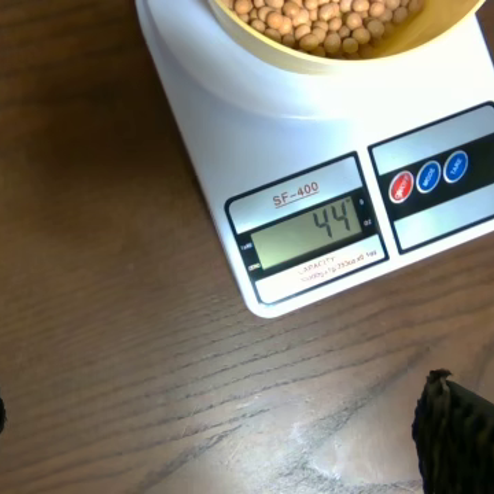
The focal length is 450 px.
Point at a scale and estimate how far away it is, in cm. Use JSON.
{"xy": [181, 95], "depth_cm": 20.4}
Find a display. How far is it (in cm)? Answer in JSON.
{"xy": [312, 225], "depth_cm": 21.2}
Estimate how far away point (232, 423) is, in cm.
23.2
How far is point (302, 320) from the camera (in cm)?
23.3
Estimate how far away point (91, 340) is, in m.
0.23
